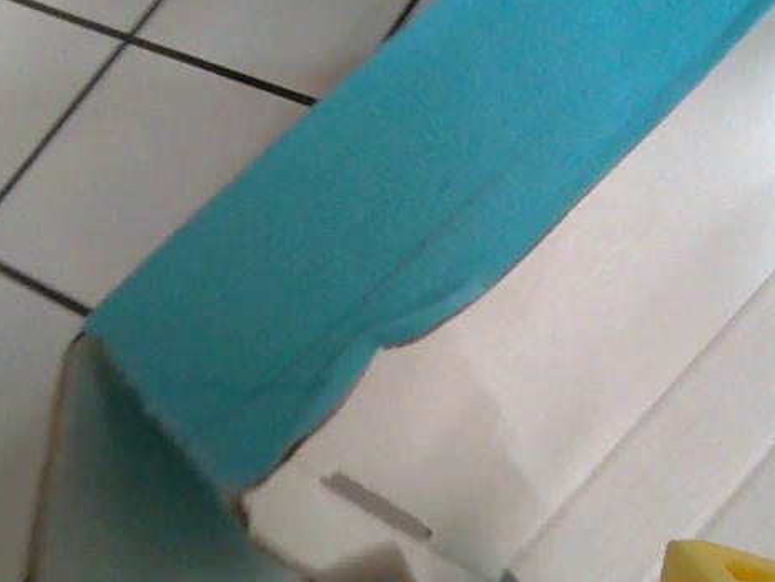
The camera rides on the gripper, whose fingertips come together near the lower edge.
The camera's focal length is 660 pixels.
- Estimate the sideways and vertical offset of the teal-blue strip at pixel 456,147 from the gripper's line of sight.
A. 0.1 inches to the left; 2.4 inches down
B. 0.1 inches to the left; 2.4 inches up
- B. 0.1 inches to the left; 2.4 inches up
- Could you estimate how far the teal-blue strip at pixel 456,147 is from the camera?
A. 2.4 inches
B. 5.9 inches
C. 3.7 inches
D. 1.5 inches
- A. 2.4 inches
